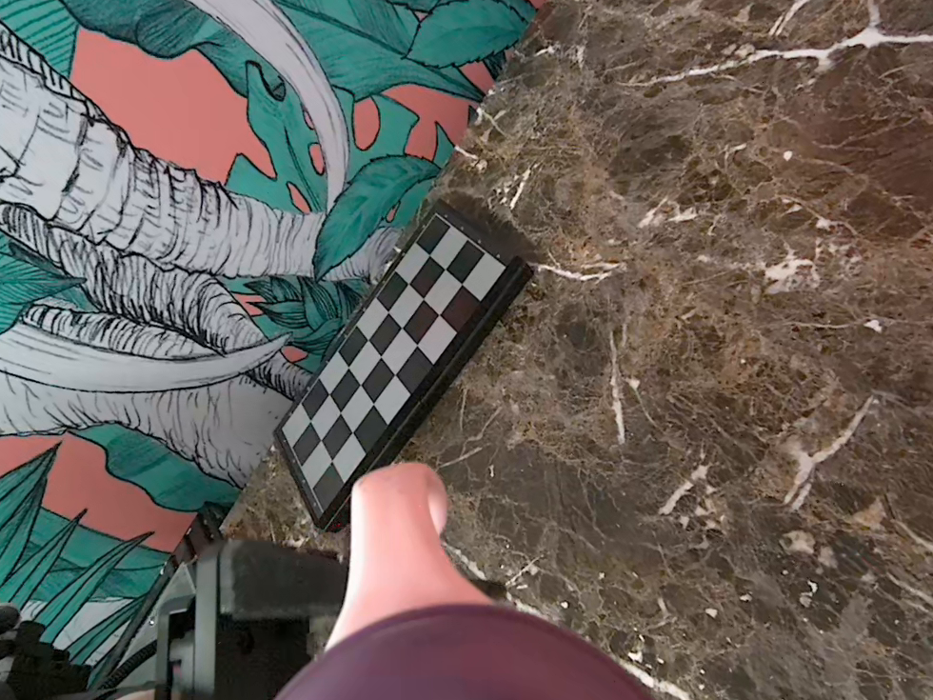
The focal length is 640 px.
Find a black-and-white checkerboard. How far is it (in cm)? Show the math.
Location: (446, 290)
Endpoints: (298, 483), (482, 238)
Apparent span = √((482 − 298)² + (483 − 238)²) = 306 px
Actual span ≈ 26.8 cm
Depth = focal length × actual span ÷ apparent span = 640 × 26.8 ÷ 306 = 56.1 cm
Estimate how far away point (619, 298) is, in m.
0.476
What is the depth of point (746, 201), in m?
0.435
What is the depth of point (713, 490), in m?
0.384
